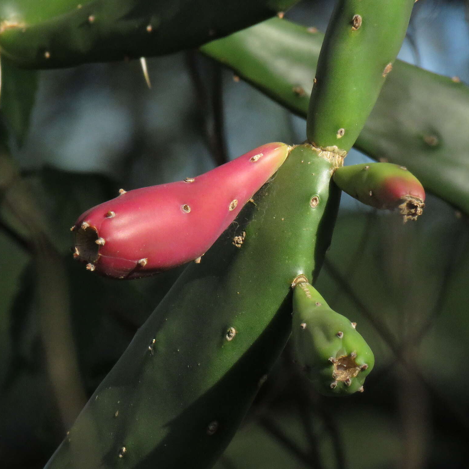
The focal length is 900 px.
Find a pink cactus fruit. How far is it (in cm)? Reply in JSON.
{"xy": [170, 217], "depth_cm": 21.7}
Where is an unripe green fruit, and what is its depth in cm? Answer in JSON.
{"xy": [327, 344], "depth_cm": 20.7}
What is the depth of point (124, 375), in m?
0.294
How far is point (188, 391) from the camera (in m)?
0.271
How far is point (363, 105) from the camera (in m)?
0.255
